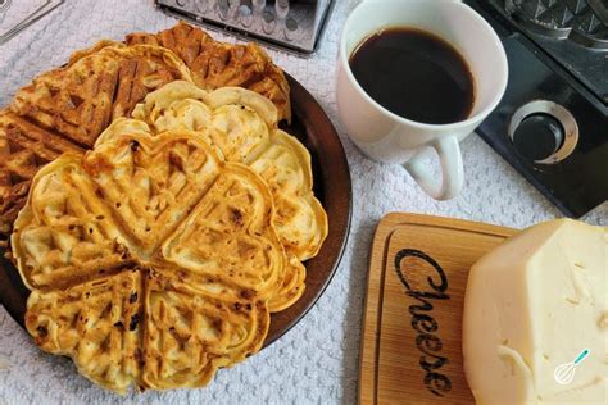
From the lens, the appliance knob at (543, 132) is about 64.6 cm away.
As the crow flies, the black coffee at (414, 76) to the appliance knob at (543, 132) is 11.0 cm.
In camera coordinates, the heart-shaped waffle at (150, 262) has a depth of 52.4 cm.
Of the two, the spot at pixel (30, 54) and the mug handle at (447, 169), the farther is the spot at pixel (30, 54).
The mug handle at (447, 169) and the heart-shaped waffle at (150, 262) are 17.8 cm apart.
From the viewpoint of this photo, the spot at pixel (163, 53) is 58.1 cm away.
